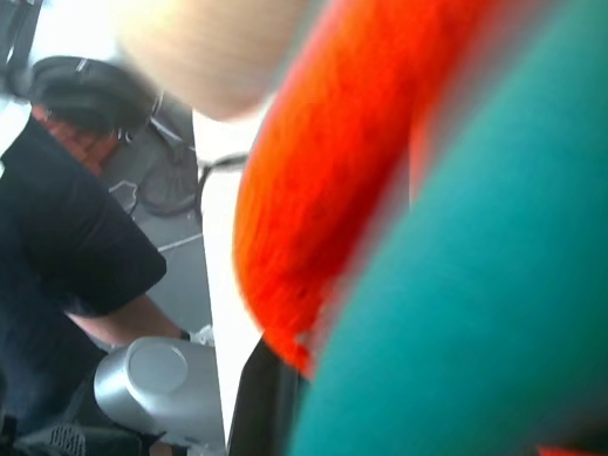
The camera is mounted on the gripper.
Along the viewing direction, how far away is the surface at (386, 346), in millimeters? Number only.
61
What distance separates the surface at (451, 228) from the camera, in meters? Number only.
0.059
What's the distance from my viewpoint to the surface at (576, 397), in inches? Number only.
2.3
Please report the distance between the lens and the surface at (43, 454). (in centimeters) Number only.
35.1
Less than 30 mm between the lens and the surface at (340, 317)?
no
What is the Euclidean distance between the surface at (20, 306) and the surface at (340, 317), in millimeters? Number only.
749
